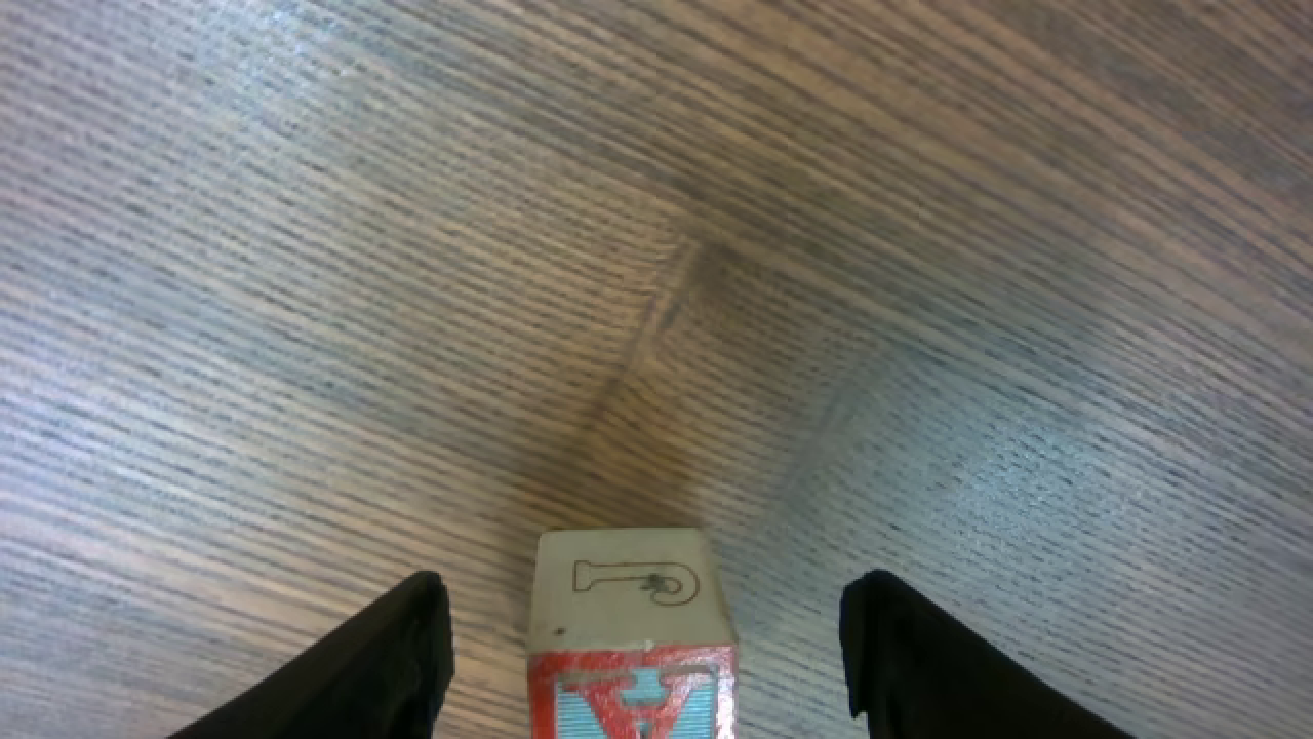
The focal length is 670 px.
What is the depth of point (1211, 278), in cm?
11.3
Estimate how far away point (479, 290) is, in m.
0.104
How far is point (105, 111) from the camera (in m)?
0.092
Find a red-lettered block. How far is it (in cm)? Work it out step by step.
Position in the image: (630, 633)
Endpoints: (530, 634), (733, 634)
Apparent span = 733 - 530 = 203 px
Real span ≈ 2.9 cm
Distance from the camera = focal length × real span / apparent span = 670 × 2.9 / 203 = 9.6 cm
